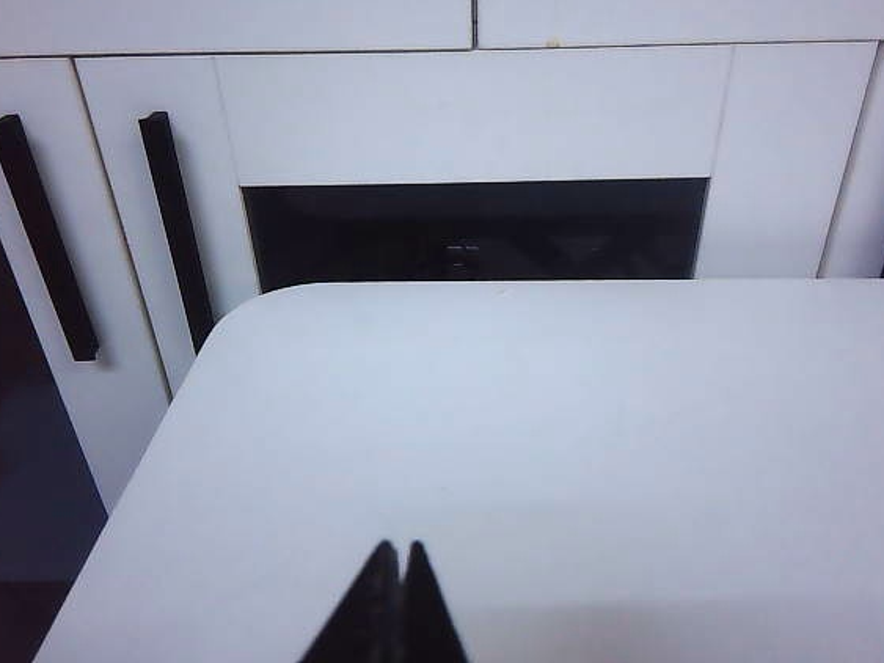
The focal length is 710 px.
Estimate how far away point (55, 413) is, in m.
0.48
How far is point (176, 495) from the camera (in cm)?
25.0
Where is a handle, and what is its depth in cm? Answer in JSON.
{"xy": [8, 137], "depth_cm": 35.9}
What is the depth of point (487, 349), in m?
0.32
